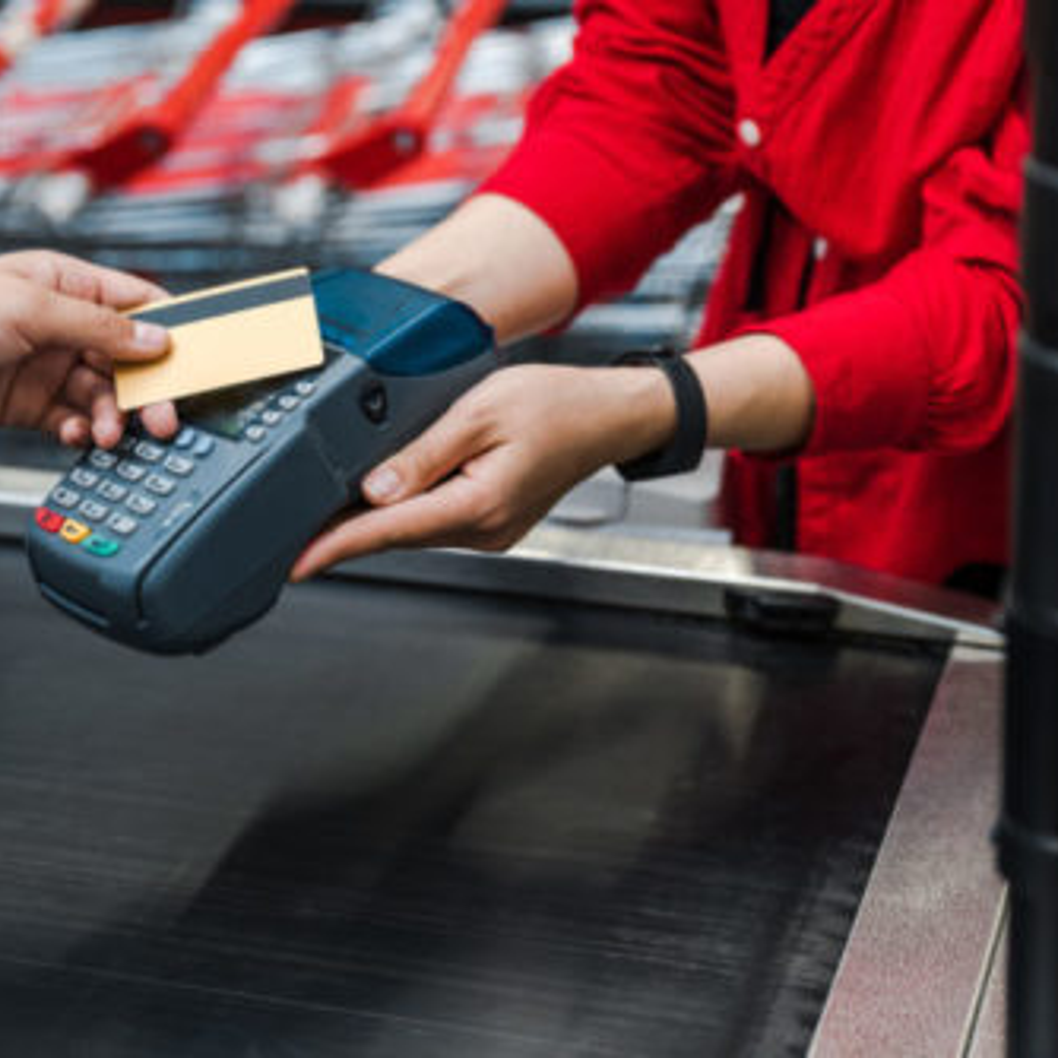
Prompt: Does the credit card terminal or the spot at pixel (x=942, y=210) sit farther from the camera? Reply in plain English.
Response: The spot at pixel (x=942, y=210) is more distant.

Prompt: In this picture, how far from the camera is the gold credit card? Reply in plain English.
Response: Around 3.9 ft.

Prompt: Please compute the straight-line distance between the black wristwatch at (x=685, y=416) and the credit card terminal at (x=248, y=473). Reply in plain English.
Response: Looks like 0.7 ft.

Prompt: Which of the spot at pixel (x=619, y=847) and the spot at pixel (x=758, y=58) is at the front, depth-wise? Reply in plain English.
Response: The spot at pixel (x=619, y=847), by the look of it.

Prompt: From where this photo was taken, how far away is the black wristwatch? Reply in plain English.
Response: 4.2 ft.

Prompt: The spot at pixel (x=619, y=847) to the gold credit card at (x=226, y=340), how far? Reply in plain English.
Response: I'd say 0.8 ft.

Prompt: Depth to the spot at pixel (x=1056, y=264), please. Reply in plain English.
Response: It's roughly 2.6 ft from the lens.

